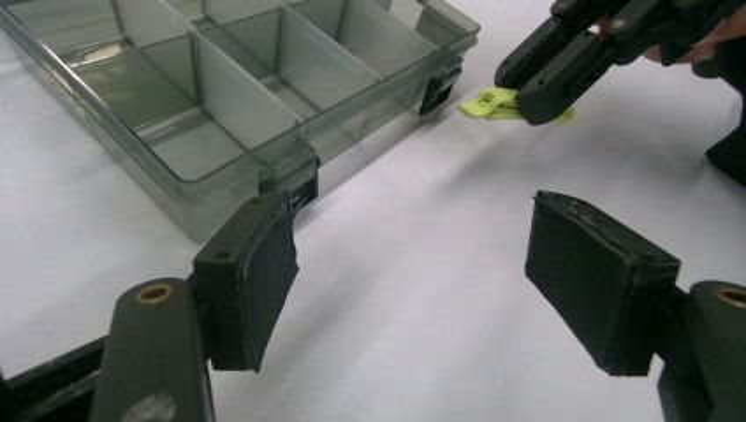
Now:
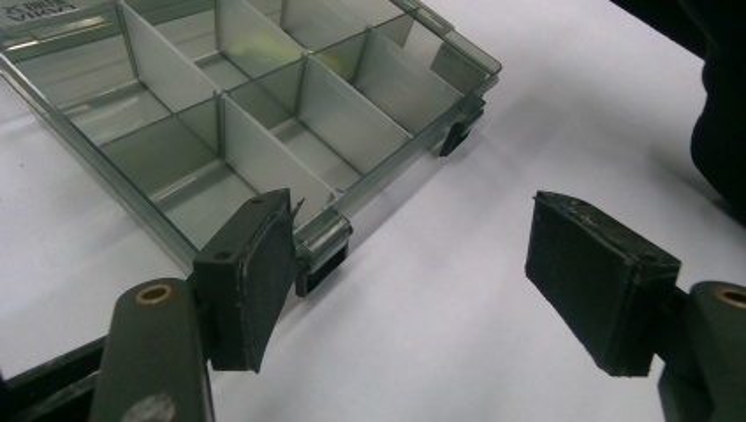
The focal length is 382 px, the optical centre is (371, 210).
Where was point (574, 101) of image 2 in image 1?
hidden
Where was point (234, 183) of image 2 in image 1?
[213, 130]
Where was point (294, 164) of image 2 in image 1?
[263, 94]
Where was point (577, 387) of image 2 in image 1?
[553, 331]
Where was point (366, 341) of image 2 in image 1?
[336, 275]
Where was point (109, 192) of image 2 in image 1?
[88, 129]
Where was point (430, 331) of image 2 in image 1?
[401, 270]
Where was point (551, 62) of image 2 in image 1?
hidden
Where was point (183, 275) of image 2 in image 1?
[155, 205]
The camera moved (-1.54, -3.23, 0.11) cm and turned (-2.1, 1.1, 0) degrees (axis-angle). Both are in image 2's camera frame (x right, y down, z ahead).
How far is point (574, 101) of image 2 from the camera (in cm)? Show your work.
In image 1: hidden, so can't triangulate
Depth by eye ~ 30.3 cm
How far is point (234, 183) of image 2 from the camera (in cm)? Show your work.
In image 1: (213, 130)
Lens distortion: small
Corrected for the turn = (213, 130) rotated by (2.1, -1.1, 0) degrees = (203, 115)
Disparity in y = 115 - 183 = -68 px
Pixels from centre = 115 - 210 = -95 px
Depth = (focal length * move down - pixels from centre * move ahead) / disparity = (382 * (-3.23) - (-95) * 0.11) / (-68) = (-1233.86 - (-10.45)) / (-68) = -1223.41 / (-68) = 18.0 cm
